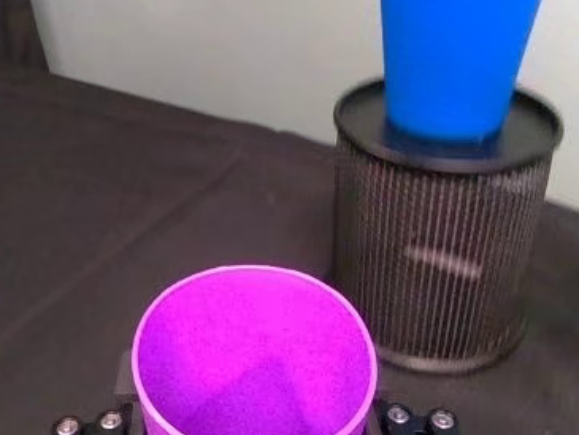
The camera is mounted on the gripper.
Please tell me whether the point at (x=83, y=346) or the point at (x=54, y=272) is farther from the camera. The point at (x=54, y=272).
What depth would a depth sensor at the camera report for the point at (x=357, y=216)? 25.0cm.
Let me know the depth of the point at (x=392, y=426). 14.2cm.
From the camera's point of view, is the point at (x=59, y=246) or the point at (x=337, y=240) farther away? The point at (x=59, y=246).
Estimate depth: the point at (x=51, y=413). 24.6cm.
